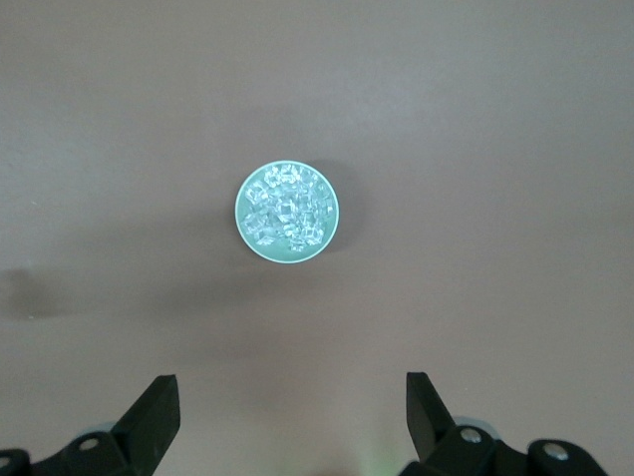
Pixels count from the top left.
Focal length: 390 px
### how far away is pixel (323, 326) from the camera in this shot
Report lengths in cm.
~59.4cm

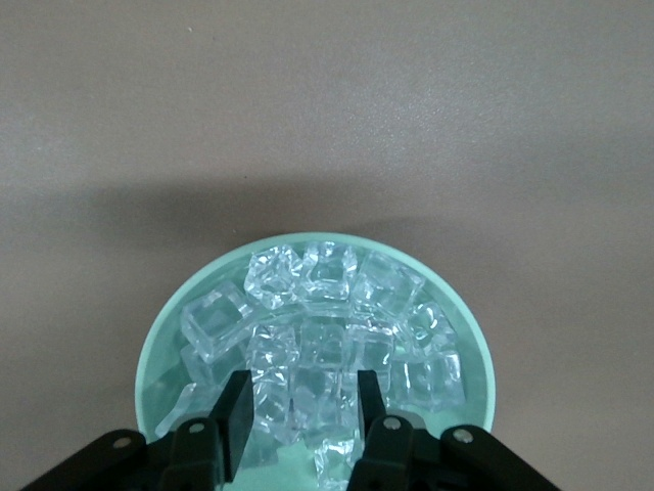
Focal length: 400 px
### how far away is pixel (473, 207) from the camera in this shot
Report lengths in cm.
~18.7cm

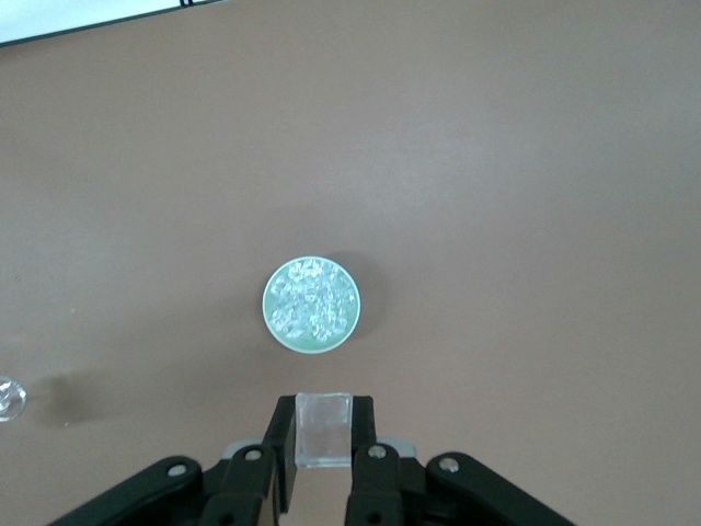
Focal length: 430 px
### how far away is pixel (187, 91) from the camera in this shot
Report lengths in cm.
~60.7cm

